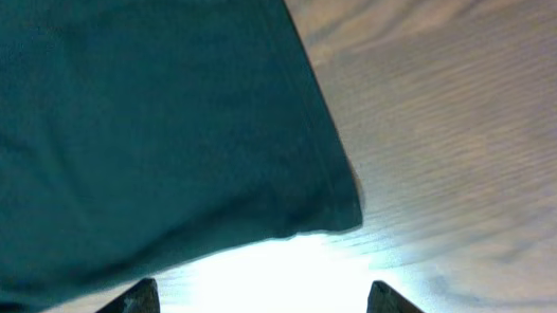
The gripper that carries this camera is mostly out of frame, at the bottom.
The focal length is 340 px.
> Advance the TCP 50cm along its approach direction: would it remain short of the black fabric located at (133, 130)?
No
> what's the side-to-side gap from the fingers to the black fabric located at (133, 130)
[cm] Roughly is fine. Tell me briefly.
Something like 11cm left.
